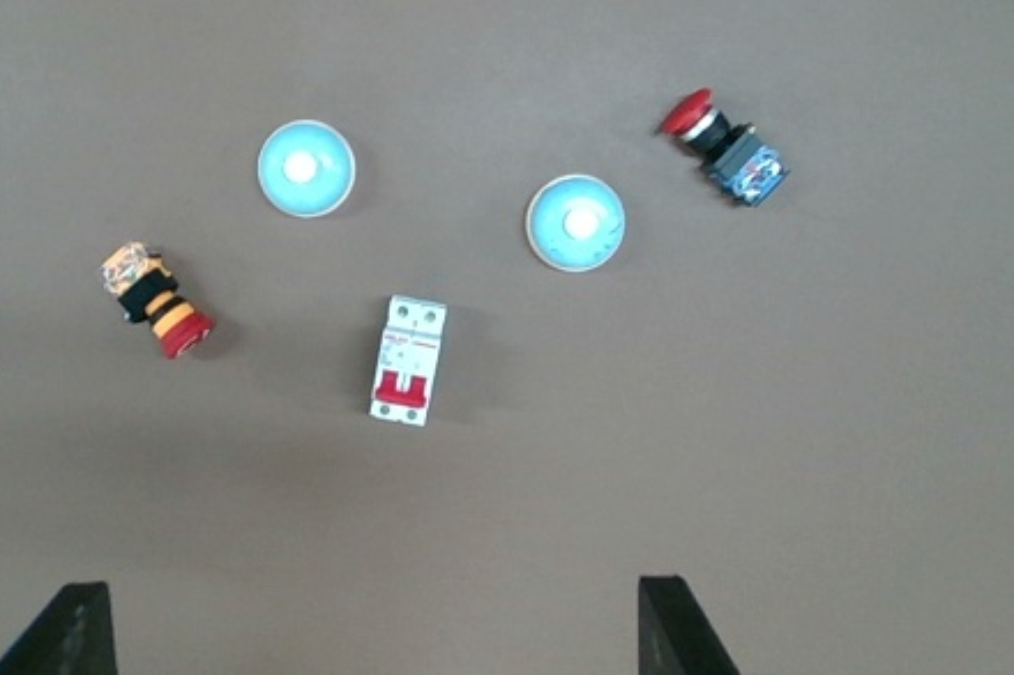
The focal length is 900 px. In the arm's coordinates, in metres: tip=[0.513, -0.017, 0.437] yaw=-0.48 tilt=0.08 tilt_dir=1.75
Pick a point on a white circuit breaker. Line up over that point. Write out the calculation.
White circuit breaker: at (415, 323)
Spot straight below the gripper: (440, 330)
Error right in the picture: about -0.016 m
Error up in the picture: about 0.004 m
Picture right, in the arm's axes = (cos(yaw), sin(yaw)) = (cos(-0.48), sin(-0.48)) = (0.887, -0.462)
Picture up, in the arm's axes = (-sin(yaw), cos(yaw)) = (0.462, 0.887)
Move = error right * picture right + error up * picture up = -0.016 * (0.887, -0.462) + 0.004 * (0.462, 0.887) = (-0.012, 0.011) m
Target = tip + move = (0.513, -0.017) + (-0.012, 0.011) = (0.501, -0.006) m
Distance to move = sqrt((-0.012)^2 + 0.011^2) = 0.016 m
Already lined up (within 0.02 m)? 0.016 < 0.02, so yes
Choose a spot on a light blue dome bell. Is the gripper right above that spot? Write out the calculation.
Light blue dome bell: at (307, 164)
Spot straight below the gripper: (440, 330)
Error right in the picture: about -0.083 m
Error up in the picture: about 0.105 m
Picture right, in the arm's axes = (cos(yaw), sin(yaw)) = (cos(-0.48), sin(-0.48)) = (0.887, -0.462)
Picture up, in the arm's axes = (-sin(yaw), cos(yaw)) = (0.462, 0.887)
Move = error right * picture right + error up * picture up = -0.083 * (0.887, -0.462) + 0.105 * (0.462, 0.887) = (-0.025, 0.131) m
Target = tip + move = (0.513, -0.017) + (-0.025, 0.131) = (0.488, 0.114) m
Distance to move = sqrt((-0.025)^2 + 0.131^2) = 0.133 m
Lined up (within 0.02 m)? 0.133 >= 0.02, so no
